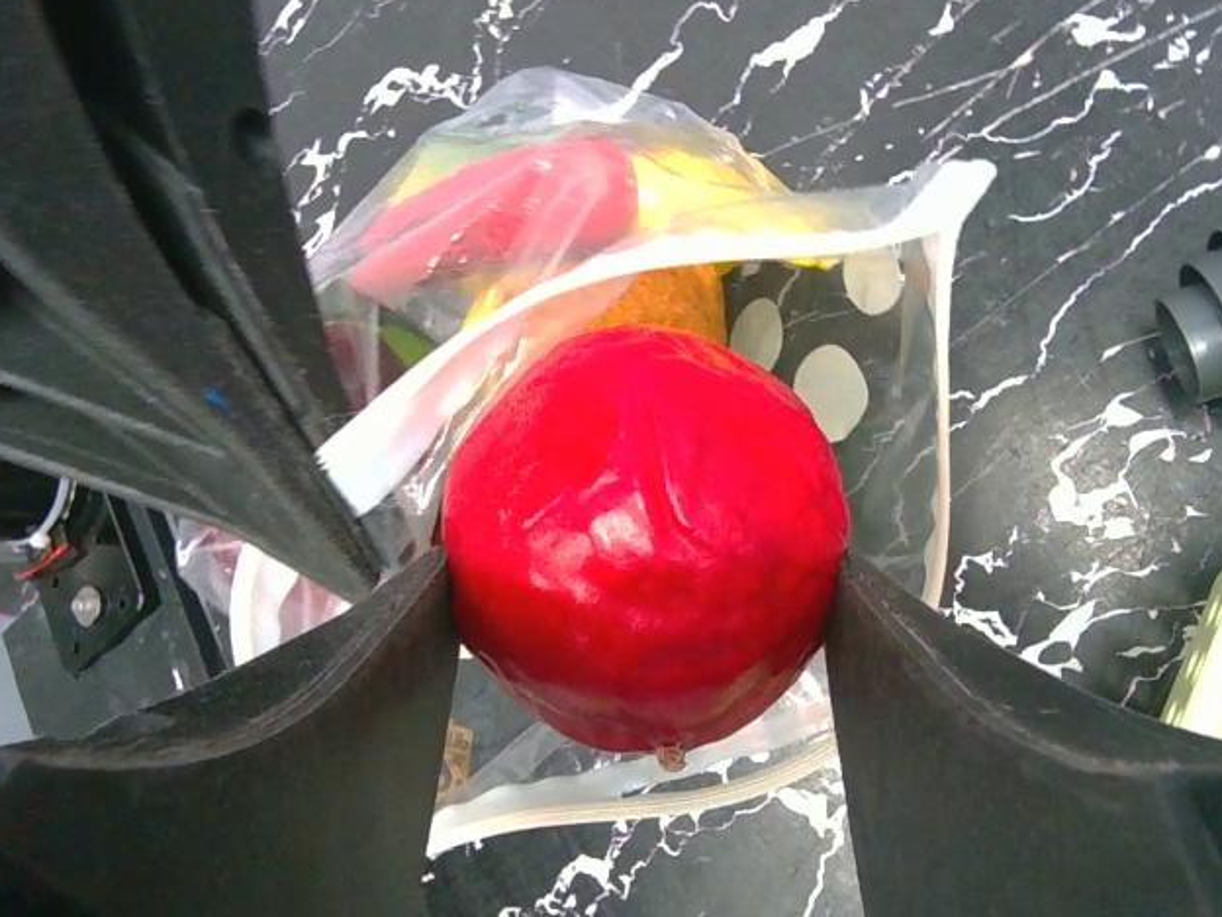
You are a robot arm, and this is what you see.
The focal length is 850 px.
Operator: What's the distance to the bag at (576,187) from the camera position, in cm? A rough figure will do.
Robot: approximately 23 centimetres
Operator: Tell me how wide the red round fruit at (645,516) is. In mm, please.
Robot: approximately 65 millimetres
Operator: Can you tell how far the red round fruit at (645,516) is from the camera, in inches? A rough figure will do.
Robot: approximately 5 inches
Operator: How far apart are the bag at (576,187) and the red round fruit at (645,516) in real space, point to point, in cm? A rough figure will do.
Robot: approximately 14 centimetres
